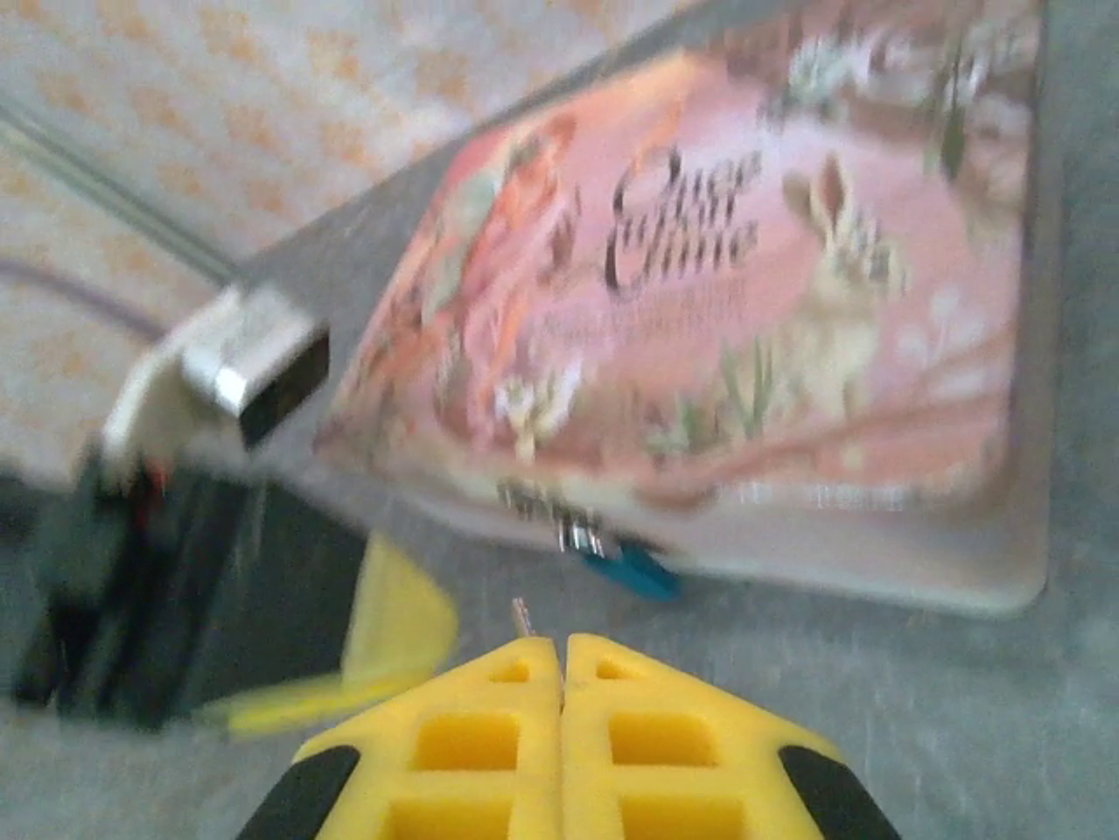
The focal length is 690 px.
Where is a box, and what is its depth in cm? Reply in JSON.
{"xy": [717, 314], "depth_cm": 18.2}
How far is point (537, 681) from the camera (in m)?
0.077
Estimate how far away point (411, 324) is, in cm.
28.1
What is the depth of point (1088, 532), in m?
0.180
